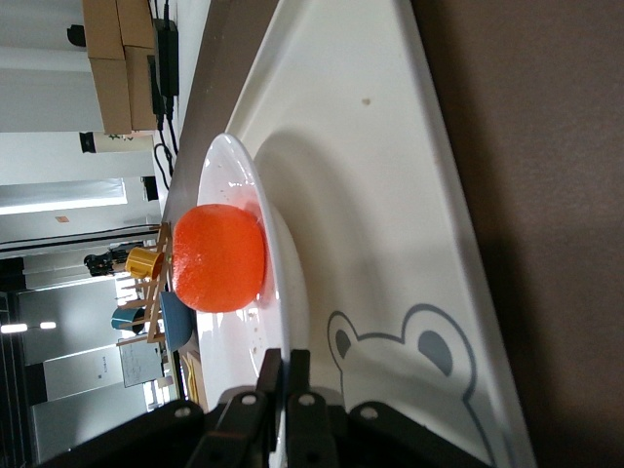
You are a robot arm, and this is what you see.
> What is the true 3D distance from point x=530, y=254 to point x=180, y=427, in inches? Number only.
4.2
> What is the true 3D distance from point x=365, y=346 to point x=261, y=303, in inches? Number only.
3.7
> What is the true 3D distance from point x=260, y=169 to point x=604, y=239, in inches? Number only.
8.8
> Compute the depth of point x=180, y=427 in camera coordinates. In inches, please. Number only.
4.1
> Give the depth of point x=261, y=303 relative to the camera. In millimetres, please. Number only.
250
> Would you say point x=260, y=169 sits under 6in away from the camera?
no
